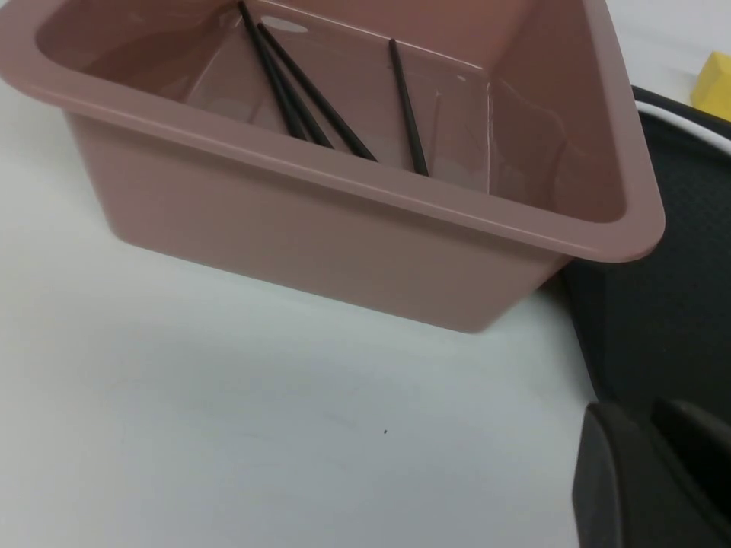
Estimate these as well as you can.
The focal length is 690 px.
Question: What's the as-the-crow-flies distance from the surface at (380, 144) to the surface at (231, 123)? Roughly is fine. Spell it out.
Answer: eighteen centimetres

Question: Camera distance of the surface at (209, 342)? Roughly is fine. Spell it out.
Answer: twenty-six centimetres

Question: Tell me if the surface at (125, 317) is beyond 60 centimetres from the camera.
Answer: no

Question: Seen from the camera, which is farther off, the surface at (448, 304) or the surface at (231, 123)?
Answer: the surface at (448, 304)

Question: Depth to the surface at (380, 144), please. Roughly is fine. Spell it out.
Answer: thirty-seven centimetres

